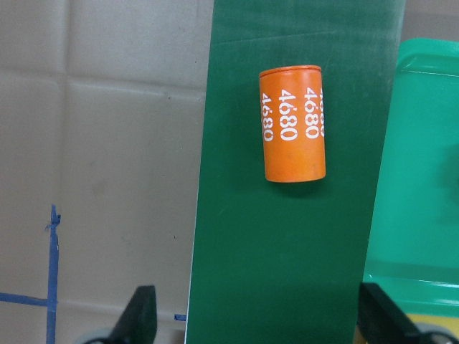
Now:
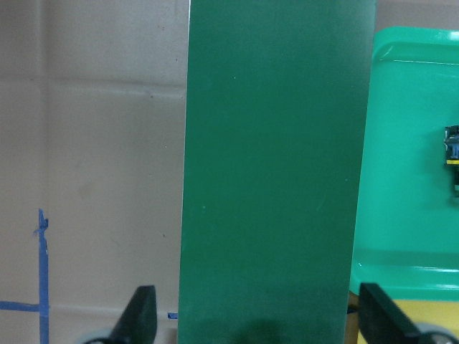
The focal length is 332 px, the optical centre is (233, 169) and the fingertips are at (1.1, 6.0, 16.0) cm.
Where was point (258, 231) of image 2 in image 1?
[271, 235]
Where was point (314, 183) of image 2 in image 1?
[330, 189]
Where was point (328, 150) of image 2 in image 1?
[346, 156]
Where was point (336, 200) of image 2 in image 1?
[351, 208]
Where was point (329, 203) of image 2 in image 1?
[344, 210]
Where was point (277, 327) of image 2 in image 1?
[283, 329]
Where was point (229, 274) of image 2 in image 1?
[240, 277]
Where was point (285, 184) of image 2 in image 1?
[301, 189]
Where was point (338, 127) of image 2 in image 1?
[357, 135]
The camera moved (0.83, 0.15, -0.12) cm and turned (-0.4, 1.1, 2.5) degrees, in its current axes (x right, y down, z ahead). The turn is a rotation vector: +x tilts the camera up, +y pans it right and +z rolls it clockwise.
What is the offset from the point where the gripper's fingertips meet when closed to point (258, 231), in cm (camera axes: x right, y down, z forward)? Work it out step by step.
Match in image 1: (271, 235)
Lens distortion: small
Corrected for the turn = (271, 235) rotated by (0.4, -1.1, -2.5) degrees = (267, 231)
Disparity in x = 267 - 258 = 9 px, too small to triangulate
Depth ≈ 28.1 cm
Right of the camera = (x - centre x) × depth / focal length = (258 - 233) × 28.1 / 332 = 2.1 cm
Down from the camera = (y - centre y) × depth / focal length = (231 - 169) × 28.1 / 332 = 5.2 cm
From the fingertips = (right, down, depth) - fingertips = (2.1, 5.2, 28.1) - (1.1, 6.0, 16.0) = (1.0, -0.8, 12.1) cm
Is that point where the fingertips would close? no
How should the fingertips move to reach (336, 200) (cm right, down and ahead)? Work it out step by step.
Match in image 1: (351, 208)
Lens distortion: small
Corrected for the turn = (351, 208) rotated by (0.4, -1.1, -2.5) degrees = (345, 200)
Disparity in x = 345 - 336 = 9 px, too small to triangulate
Depth ≈ 27.8 cm
Right of the camera = (x - centre x) × depth / focal length = (336 - 233) × 27.8 / 332 = 8.6 cm
Down from the camera = (y - centre y) × depth / focal length = (200 - 169) × 27.8 / 332 = 2.6 cm
From the fingertips = (right, down, depth) - fingertips = (8.6, 2.6, 27.8) - (1.1, 6.0, 16.0) = (7.5, -3.4, 11.8) cm
Is that point where the fingertips would close? no
